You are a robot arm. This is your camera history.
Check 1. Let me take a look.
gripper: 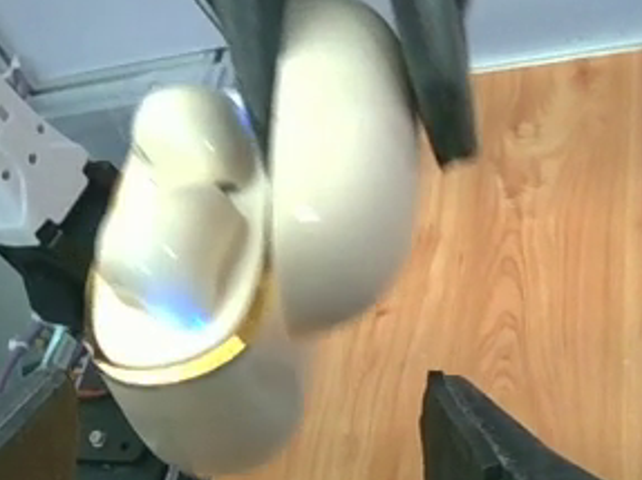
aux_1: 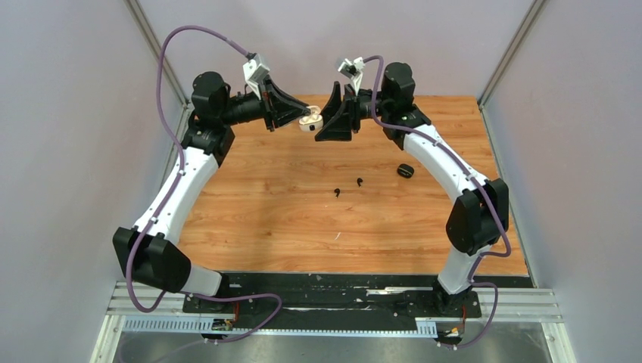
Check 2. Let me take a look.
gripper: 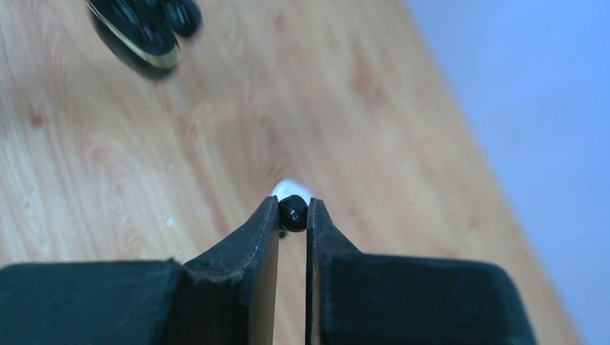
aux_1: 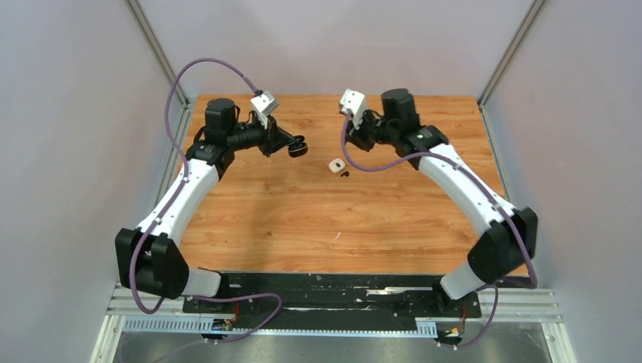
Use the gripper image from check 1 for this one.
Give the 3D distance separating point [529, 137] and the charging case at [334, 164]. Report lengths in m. about 0.591 m
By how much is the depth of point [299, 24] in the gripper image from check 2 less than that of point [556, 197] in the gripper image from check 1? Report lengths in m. 0.135 m
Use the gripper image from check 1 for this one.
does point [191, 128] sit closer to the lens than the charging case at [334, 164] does no
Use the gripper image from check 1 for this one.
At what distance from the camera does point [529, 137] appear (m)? about 0.667 m
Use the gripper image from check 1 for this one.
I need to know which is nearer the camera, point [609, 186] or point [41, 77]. point [609, 186]
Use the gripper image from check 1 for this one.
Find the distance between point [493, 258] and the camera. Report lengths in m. about 0.611 m
